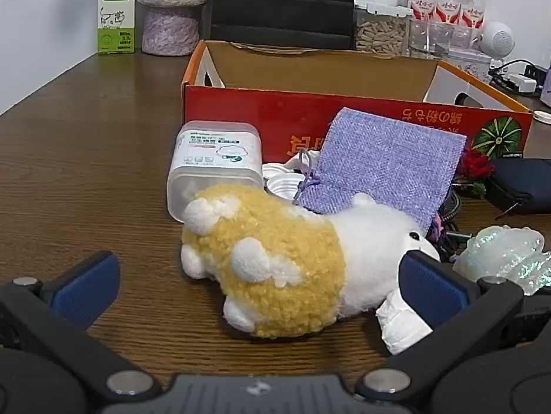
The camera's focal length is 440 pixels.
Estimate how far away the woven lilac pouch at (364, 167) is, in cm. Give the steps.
Actual size ≈ 9.7 cm
Opposite edges: (317, 156), (449, 187)
Size in pixels = √((449 - 317)² + (187 - 156)²) = 136 px
Distance = focal length × actual size / size in pixels = 440 × 9.7 / 136 = 31.4 cm
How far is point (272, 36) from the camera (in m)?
0.777
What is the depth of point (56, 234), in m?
0.268
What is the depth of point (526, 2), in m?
0.849
